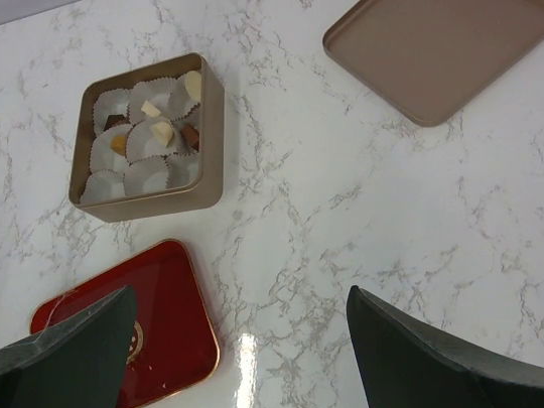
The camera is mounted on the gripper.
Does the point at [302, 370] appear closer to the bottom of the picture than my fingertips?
yes
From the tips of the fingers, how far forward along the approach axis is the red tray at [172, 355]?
0.108 m
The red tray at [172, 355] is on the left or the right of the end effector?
left
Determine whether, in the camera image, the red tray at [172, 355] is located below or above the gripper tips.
below
